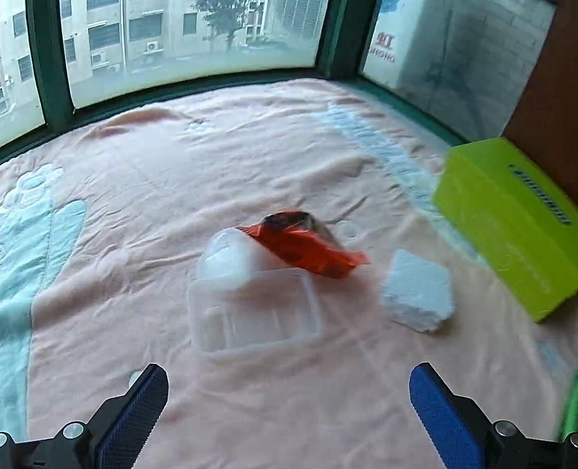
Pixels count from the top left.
- What's the distance to the point at column 373, row 135 from the camera position? Answer in a sentence.
- The distance between the camera and the point at column 373, row 135 comes out to 48.0 centimeters.
- What's the camera's distance to the point at column 412, row 214? Answer in a sentence.
- The camera is separated from the point at column 412, row 214 by 33.9 centimeters.
- Which has the larger depth value, the point at column 118, row 250 or the point at column 214, row 405? Answer in a sentence.
- Checking the point at column 118, row 250 against the point at column 214, row 405, the farther from the camera turns out to be the point at column 118, row 250.
- What's the distance from my viewpoint to the point at column 511, row 190? Answer in a sentence.
- In camera coordinates, the point at column 511, row 190 has a depth of 26.1 centimeters.
